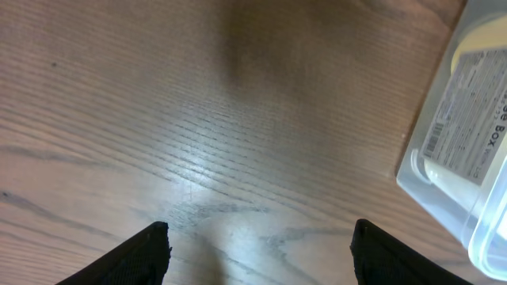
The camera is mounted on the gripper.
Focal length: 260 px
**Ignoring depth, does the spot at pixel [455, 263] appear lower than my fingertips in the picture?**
Yes.

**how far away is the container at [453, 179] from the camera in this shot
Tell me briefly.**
Depth: 6.5 in.

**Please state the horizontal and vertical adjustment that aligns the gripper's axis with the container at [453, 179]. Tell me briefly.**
Move 5.1 in right and 0.8 in down.

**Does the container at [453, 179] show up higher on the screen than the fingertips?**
Yes.

